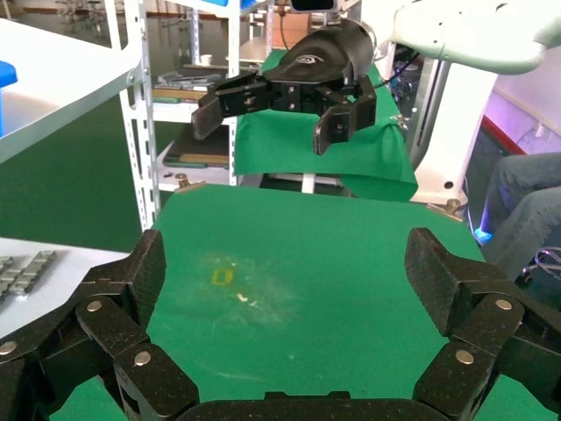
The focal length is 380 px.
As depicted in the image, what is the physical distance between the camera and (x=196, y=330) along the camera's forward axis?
51.6 cm

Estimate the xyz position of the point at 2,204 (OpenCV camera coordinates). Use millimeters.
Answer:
(-1684, -34, 2194)

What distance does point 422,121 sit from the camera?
2.09 m

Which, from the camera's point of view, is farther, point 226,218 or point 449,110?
point 449,110

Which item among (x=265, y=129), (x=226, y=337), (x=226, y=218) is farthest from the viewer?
(x=265, y=129)

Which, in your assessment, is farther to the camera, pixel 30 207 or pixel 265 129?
pixel 30 207

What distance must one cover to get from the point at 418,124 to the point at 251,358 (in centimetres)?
192.7

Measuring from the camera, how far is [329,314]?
0.56 metres

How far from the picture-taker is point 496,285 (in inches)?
4.77

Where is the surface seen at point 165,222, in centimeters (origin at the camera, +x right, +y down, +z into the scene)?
(-21.9, 2.3, 71.3)

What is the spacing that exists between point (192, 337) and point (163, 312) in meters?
0.06

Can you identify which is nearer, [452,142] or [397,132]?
[397,132]

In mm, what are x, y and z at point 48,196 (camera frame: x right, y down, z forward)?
(-1459, -91, 2306)

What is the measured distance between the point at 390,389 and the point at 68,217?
216.8 centimetres

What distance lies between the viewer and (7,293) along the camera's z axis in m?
0.68

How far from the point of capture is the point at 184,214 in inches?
29.19

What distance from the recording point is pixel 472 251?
2.386 feet

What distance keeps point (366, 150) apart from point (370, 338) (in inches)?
42.48

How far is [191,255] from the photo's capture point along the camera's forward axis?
641 mm

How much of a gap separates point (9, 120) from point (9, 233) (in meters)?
1.99

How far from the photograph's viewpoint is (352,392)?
1.521ft

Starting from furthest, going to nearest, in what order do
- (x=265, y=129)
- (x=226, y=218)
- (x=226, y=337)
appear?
1. (x=265, y=129)
2. (x=226, y=218)
3. (x=226, y=337)

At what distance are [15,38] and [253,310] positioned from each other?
558 mm
